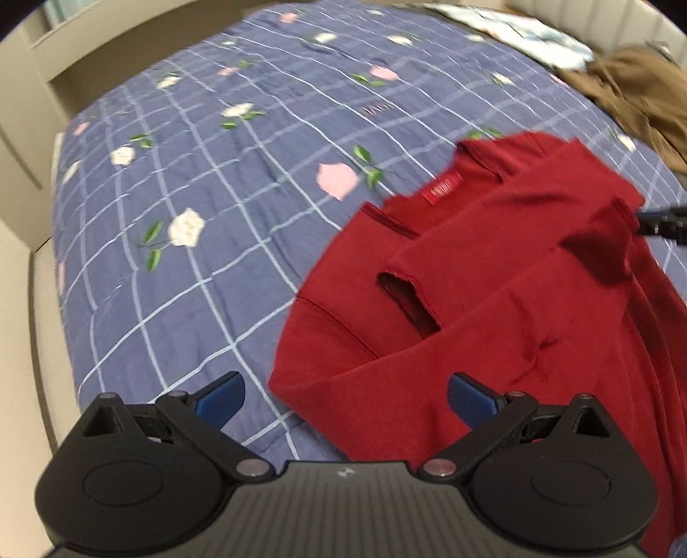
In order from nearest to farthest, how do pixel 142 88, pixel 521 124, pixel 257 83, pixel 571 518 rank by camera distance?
pixel 571 518, pixel 521 124, pixel 257 83, pixel 142 88

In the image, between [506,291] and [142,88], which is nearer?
[506,291]

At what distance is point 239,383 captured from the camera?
125 mm

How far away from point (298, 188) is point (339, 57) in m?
0.388

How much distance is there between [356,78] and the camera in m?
0.442

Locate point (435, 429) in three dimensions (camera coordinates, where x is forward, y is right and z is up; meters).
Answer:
(0.186, 0.056, -0.084)

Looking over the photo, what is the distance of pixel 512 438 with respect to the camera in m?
0.072

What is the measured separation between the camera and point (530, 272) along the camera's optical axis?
0.243m

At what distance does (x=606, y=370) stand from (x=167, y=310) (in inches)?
15.67

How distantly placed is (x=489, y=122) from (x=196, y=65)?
642 millimetres

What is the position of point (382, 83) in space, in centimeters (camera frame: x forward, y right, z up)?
(43.3, 5.7, 35.0)

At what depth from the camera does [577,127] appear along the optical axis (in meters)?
0.374

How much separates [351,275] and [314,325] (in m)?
0.050

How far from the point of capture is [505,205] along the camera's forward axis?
0.912ft

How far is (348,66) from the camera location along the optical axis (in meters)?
0.467

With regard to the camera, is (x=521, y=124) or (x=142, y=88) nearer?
(x=521, y=124)

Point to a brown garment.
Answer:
[640, 90]

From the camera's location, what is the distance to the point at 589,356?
211mm
